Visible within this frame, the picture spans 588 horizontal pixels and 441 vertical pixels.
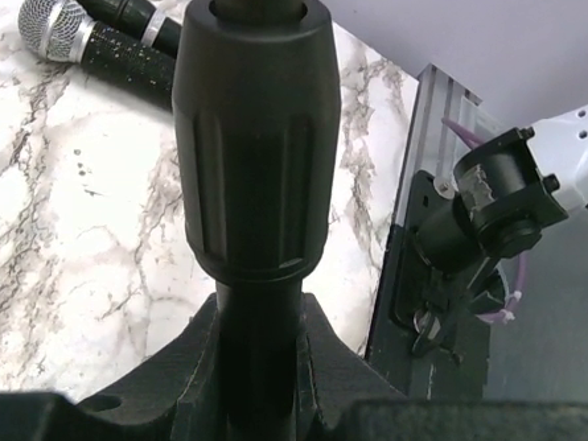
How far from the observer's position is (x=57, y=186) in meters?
0.365

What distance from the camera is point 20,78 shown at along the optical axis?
1.293 ft

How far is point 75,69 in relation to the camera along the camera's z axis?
0.424 m

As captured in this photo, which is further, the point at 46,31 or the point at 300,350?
the point at 46,31

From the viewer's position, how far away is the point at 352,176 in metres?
0.528

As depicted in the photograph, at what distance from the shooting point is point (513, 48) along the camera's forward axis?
65.9cm

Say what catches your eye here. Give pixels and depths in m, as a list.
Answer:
- silver-headed microphone (60, 25): 0.383 m
- ribbed collar (255, 141): 0.076 m

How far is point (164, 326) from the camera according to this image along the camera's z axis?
352mm

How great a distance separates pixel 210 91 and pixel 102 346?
29.2 cm

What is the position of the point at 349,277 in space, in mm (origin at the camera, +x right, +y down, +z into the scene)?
(49, 51, 458)

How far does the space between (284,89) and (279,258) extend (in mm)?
31

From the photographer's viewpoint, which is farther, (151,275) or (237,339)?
(151,275)

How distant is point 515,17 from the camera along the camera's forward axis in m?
0.632

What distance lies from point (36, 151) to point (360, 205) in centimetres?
29.0

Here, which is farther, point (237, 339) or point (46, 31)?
point (46, 31)

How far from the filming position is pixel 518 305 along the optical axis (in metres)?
0.551

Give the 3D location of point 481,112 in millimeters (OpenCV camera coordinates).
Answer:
(259, -148, 722)

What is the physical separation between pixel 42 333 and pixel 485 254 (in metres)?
0.349
